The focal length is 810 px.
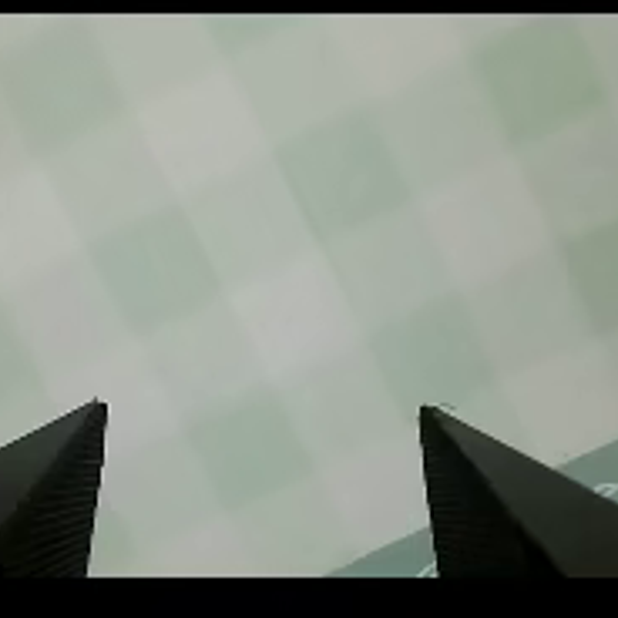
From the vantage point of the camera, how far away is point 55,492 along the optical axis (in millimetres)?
96

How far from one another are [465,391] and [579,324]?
4.9cm

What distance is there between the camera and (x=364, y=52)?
0.961ft

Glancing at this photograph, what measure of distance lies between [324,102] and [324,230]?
4.6 cm

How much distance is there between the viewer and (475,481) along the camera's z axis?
3.84 inches

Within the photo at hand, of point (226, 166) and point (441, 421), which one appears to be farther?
point (226, 166)

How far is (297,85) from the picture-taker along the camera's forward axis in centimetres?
29.4

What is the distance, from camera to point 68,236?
0.299 m

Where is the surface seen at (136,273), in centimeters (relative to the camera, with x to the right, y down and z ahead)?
(-6.5, -1.3, 30.1)

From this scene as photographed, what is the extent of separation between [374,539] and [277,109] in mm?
168

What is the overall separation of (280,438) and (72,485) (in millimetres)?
208

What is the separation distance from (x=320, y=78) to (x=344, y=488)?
15.5 cm

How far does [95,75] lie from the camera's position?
0.293 metres

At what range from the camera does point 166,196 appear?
0.298 m

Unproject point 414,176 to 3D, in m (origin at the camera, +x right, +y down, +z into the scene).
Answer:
(0.039, -0.049, 0.299)

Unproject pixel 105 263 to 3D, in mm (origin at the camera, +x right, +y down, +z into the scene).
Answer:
(-76, -17, 300)

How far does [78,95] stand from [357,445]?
0.549 ft

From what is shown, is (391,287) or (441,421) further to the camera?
(391,287)

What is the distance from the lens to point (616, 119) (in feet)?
0.976

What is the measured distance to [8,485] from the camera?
88 mm
